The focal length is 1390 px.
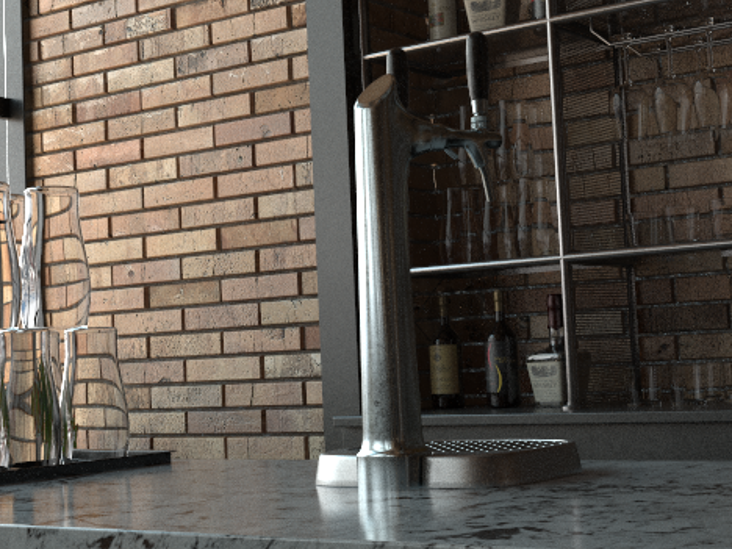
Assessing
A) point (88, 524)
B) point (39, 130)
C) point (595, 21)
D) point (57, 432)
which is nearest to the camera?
point (88, 524)

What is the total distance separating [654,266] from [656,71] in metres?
0.50

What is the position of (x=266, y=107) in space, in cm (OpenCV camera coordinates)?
(-27, -46, 378)

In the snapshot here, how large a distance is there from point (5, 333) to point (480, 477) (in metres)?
0.81

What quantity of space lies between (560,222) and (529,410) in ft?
1.48

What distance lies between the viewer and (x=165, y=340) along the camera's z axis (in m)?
3.99

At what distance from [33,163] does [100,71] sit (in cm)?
39

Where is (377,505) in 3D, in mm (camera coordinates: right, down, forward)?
(12, 229, 1378)

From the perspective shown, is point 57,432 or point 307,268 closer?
point 57,432

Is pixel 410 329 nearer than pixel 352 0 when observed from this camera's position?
Yes

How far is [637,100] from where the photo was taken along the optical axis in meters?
3.19

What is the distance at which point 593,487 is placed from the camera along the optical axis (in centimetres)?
145

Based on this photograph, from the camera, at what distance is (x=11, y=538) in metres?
1.38

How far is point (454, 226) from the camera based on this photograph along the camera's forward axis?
3.57m

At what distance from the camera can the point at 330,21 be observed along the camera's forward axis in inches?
143

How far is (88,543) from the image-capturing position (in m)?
1.32

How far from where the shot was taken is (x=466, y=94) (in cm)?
386

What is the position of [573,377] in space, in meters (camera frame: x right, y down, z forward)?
(0.49, 0.24, 3.23)

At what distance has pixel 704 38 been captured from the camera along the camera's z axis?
10.8 feet

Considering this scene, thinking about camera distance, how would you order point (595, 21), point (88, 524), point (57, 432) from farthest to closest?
point (595, 21) > point (57, 432) > point (88, 524)

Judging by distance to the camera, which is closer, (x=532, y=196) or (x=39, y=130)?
(x=532, y=196)

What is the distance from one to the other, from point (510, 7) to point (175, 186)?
3.62ft

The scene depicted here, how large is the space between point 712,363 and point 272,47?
144 cm
